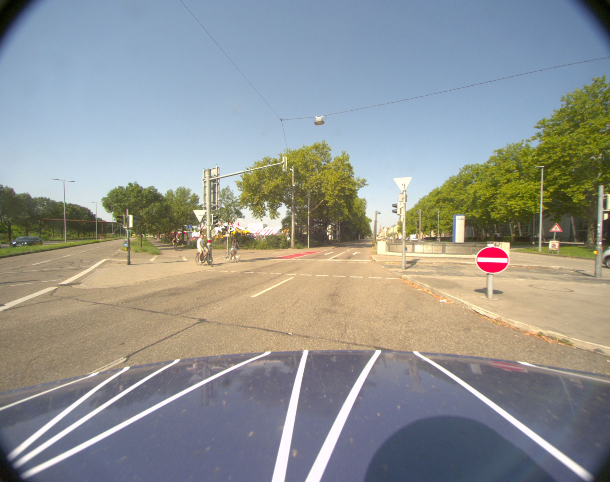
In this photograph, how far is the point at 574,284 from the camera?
7.73 meters

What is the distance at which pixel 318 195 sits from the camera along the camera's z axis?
40015mm

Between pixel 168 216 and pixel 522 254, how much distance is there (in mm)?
42404

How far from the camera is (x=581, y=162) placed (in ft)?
67.9

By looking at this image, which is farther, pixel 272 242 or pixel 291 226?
pixel 291 226

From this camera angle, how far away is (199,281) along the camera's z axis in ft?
29.0

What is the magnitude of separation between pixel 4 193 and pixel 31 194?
11.3 metres

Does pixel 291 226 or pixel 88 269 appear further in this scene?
pixel 291 226

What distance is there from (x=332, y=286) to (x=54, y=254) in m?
28.7

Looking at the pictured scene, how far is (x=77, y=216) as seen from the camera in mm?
71269

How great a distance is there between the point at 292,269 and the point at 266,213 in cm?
2451

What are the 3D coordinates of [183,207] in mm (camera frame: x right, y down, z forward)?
(-18614, -5415, 32496)

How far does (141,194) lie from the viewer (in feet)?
86.6

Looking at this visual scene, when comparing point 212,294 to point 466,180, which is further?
point 466,180

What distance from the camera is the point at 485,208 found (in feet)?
116

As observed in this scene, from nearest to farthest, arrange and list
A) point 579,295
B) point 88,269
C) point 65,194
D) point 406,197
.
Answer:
point 579,295 → point 406,197 → point 88,269 → point 65,194

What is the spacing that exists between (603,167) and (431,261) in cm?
2485

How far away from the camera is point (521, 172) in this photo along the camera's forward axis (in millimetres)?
33148

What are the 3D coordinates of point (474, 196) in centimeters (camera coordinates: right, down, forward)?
(3014, -833, 3843)

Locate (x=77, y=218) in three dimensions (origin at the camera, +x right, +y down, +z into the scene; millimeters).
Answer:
(-76494, -8112, 71497)

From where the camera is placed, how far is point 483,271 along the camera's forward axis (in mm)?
4703

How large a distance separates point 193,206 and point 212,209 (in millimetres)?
22367

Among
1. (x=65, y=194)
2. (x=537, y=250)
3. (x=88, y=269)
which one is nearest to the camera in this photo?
(x=88, y=269)
